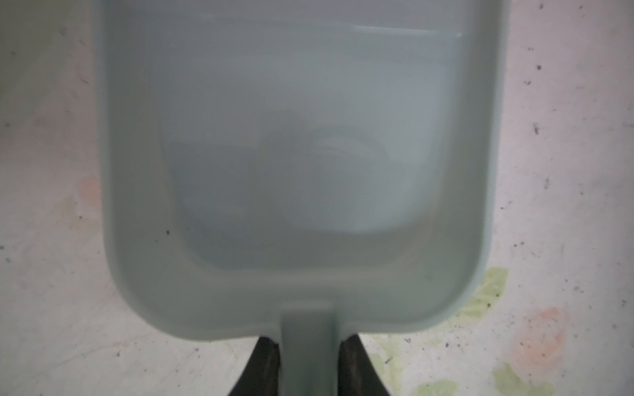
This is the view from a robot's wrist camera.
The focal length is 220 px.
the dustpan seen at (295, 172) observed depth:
106 millimeters.
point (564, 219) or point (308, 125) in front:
Point (308, 125).
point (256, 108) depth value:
101 millimeters.
